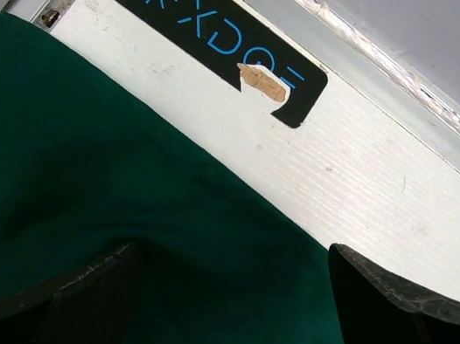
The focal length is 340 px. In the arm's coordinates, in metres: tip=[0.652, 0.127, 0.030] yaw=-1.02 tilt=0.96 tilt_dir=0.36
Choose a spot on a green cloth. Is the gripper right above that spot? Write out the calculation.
Green cloth: at (80, 172)
Where the gripper would land: (232, 250)
Error right in the image ≈ -0.063 m
Error up in the image ≈ 0.033 m
Image right, in the arm's axes = (cos(yaw), sin(yaw)) = (cos(-1.02), sin(-1.02)) = (0.523, -0.852)
Image up, in the arm's axes = (-sin(yaw), cos(yaw)) = (0.852, 0.523)
Move = error right × image right + error up × image up = -0.063 × (0.523, -0.852) + 0.033 × (0.852, 0.523) = (-0.005, 0.071) m
New position = tip + move = (0.652, 0.127) + (-0.005, 0.071) = (0.647, 0.198) m
Distance to move = √((-0.005)² + 0.071²) = 0.071 m
Lined up (within 0.02 m)? 0.071 ≥ 0.02, so no
